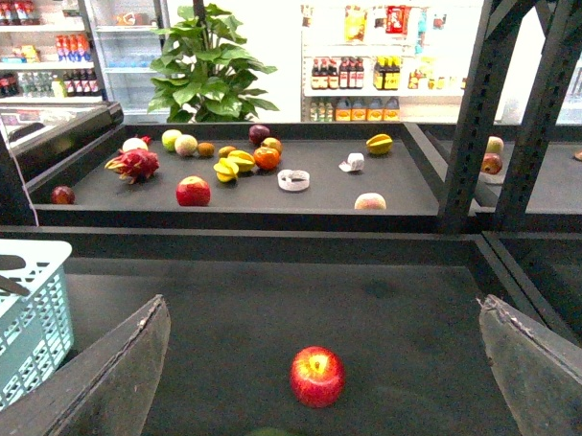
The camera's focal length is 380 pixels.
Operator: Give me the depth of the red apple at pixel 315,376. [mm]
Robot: 530 millimeters
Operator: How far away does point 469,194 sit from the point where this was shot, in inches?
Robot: 30.9 inches
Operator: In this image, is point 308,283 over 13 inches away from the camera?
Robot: yes
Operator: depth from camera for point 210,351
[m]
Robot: 0.640 meters
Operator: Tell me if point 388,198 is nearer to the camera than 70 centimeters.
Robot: no
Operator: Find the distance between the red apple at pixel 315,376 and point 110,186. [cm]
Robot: 96.2 centimeters
